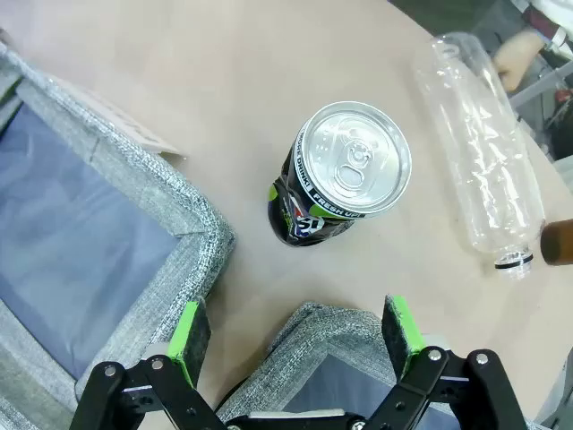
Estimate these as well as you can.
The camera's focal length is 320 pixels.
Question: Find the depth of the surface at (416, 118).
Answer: 29 cm.

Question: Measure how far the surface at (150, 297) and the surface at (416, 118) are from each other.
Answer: roughly 29 cm

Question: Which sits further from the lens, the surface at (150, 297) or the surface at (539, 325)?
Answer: the surface at (539, 325)

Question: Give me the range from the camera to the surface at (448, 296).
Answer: Roughly 28 cm.

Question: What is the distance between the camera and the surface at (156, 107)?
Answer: The depth is 26 cm.

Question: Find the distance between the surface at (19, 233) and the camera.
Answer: Roughly 22 cm.

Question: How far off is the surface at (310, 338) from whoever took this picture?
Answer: I'd say 18 cm.

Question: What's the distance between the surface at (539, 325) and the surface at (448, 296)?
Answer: Straight line: 16 cm.

